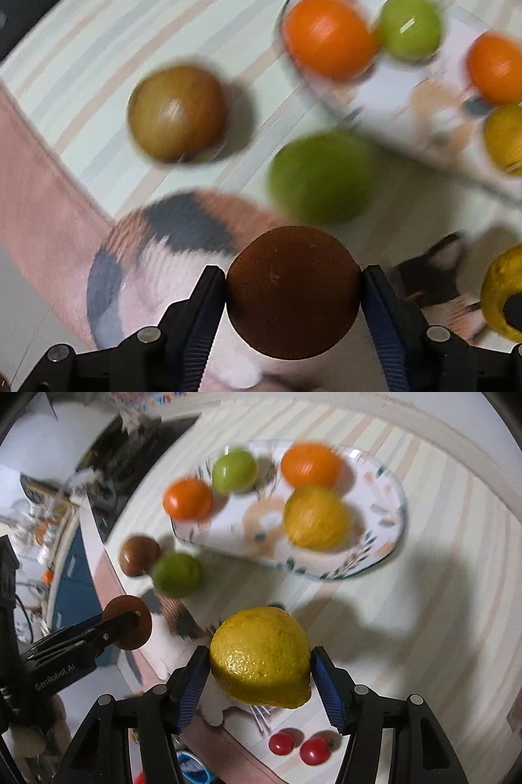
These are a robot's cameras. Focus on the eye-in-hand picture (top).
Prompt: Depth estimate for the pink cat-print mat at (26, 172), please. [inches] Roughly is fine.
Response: 8 inches

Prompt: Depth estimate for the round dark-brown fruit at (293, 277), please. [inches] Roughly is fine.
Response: 4 inches

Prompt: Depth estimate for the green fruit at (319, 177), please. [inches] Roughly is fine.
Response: 6 inches

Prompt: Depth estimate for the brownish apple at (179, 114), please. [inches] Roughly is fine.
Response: 6 inches

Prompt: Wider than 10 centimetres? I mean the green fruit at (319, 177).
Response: no

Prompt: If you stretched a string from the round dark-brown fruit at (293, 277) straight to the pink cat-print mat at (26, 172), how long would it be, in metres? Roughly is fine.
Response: 0.23 metres

